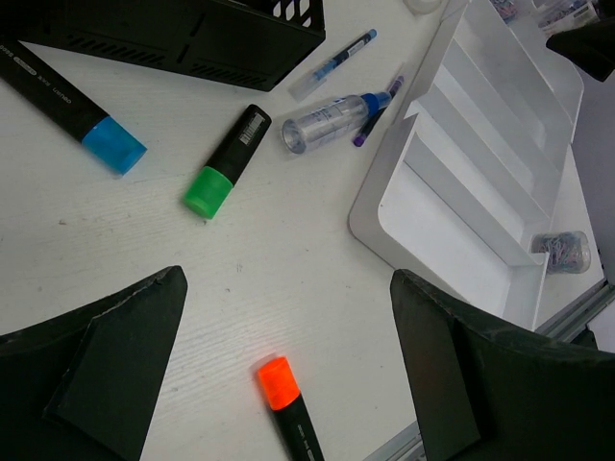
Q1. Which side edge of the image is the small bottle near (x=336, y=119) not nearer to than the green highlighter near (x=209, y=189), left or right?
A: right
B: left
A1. B: left

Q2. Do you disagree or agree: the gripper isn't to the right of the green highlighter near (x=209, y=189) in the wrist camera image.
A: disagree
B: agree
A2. A: disagree

